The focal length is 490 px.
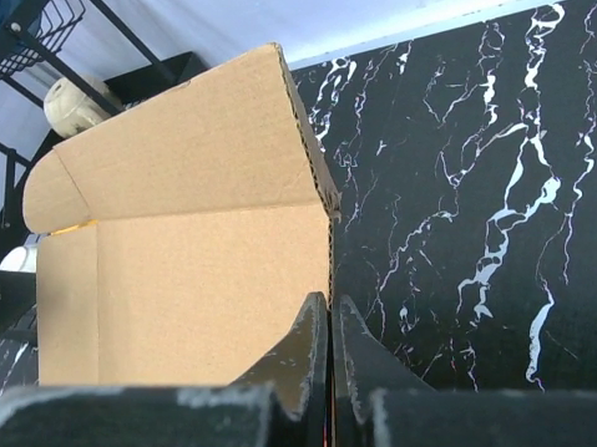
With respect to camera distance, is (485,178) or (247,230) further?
(485,178)

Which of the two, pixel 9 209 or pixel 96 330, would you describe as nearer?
pixel 96 330

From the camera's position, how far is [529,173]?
1.100ft

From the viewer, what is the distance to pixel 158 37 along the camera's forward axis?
2.200ft

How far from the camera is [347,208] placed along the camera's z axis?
42.7 cm

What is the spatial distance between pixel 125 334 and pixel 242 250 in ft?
0.425

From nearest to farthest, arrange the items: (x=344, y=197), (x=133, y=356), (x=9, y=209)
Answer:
(x=133, y=356) → (x=344, y=197) → (x=9, y=209)

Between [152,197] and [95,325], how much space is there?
12.3 cm

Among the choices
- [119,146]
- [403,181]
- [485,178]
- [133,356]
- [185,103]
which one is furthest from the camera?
[403,181]

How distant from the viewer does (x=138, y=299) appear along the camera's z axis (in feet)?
0.978

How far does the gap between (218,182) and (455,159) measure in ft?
0.742

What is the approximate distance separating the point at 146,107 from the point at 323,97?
0.323 meters

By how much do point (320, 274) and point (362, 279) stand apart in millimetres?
201

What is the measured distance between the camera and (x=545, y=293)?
0.947ft

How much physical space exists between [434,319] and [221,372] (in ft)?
0.524

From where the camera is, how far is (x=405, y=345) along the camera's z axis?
0.329 metres

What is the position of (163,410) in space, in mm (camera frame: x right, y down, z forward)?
(-9, 13, 33)

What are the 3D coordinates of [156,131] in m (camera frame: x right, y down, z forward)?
(-0.066, -0.043, 0.236)

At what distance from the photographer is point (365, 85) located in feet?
1.625

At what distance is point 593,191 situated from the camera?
11.84 inches

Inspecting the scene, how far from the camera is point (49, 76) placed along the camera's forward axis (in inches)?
32.07

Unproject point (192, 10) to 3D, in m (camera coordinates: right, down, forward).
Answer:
(-0.125, -0.254, 0.600)

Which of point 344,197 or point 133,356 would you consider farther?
point 344,197
